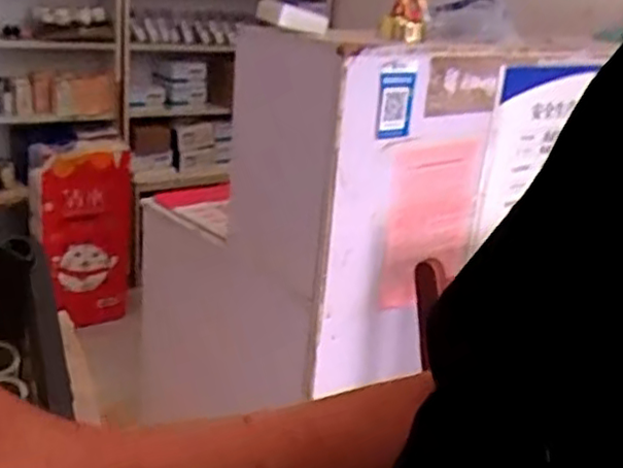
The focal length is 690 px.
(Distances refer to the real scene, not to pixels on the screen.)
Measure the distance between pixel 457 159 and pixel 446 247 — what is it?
0.17 metres

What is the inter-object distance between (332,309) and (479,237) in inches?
14.70

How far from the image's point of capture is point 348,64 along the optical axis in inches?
36.85

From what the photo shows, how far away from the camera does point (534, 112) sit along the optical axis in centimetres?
129.6

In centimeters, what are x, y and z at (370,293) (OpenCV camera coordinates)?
(9.9, 10.0, 116.6)

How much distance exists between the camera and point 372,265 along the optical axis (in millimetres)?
1138

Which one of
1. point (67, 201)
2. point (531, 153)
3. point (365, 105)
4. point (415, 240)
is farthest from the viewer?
point (67, 201)

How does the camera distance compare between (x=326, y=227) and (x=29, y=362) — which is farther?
(x=326, y=227)

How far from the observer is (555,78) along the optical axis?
4.290 ft

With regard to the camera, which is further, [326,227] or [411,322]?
[411,322]

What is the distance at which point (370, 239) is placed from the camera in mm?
1106

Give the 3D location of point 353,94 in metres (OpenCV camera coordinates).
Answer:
(0.059, -0.194, 0.955)

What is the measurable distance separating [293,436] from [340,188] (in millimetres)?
657

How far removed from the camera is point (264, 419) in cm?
36.6

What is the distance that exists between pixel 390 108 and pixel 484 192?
337 mm

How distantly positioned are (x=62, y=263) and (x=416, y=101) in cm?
203.7

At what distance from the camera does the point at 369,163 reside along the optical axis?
40.61 inches

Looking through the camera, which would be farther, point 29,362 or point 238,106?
point 238,106

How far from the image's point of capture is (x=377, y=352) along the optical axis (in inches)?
48.55

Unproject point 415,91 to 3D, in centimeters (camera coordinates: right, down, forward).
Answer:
(16.0, -21.9, 106.2)

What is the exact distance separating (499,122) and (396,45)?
32.0 centimetres

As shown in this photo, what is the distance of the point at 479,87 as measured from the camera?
3.844 feet

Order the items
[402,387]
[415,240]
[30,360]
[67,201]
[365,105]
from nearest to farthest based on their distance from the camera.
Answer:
[402,387]
[30,360]
[365,105]
[415,240]
[67,201]
